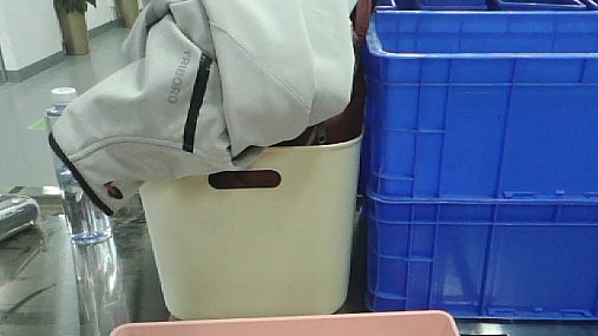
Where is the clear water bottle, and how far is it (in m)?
(85, 230), 0.890 m
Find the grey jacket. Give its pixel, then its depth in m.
(231, 52), 0.484 m
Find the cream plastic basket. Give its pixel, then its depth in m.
(287, 250), 0.663 m
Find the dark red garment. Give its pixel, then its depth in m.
(348, 126), 0.639 m
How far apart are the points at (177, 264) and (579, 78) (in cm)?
47.7
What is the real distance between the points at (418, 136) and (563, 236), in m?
0.216
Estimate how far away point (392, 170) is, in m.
0.639
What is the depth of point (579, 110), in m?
0.612
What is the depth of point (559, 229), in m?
0.670
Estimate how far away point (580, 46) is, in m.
0.870
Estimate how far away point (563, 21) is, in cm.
85.8
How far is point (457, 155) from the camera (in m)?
0.624
